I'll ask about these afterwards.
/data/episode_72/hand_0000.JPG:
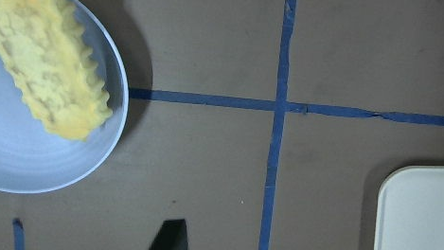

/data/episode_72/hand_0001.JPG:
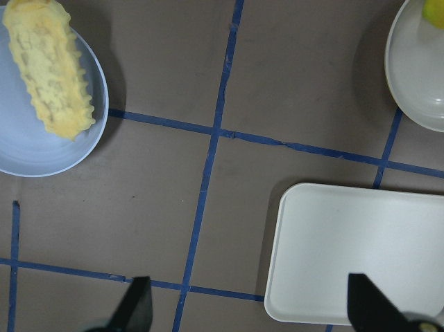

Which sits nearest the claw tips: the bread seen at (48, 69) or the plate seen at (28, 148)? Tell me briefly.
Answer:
Closer one's the bread.
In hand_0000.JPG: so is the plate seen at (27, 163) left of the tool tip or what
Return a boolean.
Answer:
true
